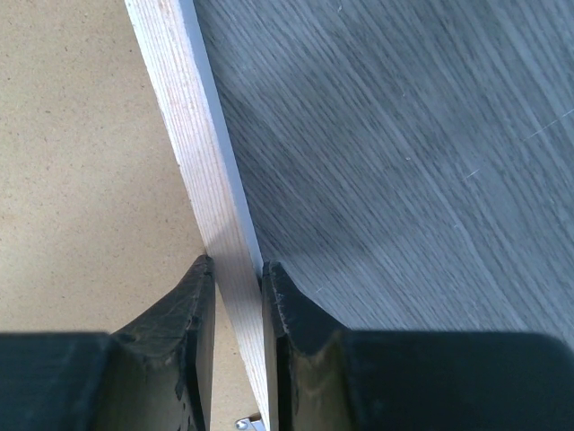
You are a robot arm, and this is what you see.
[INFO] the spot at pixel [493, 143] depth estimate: 13.7 cm
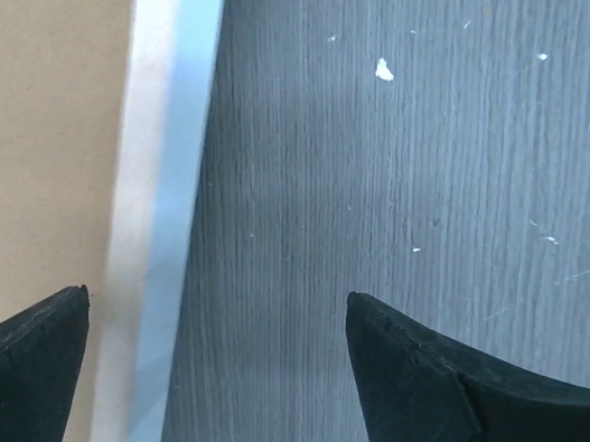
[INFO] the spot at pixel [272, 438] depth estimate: 25.5 cm
